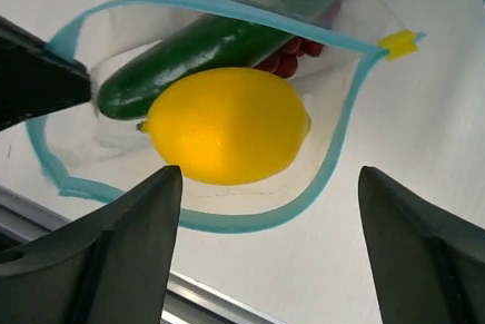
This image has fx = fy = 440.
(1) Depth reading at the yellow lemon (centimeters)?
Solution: The camera sees the yellow lemon at a depth of 20.9cm.
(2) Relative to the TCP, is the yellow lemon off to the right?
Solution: no
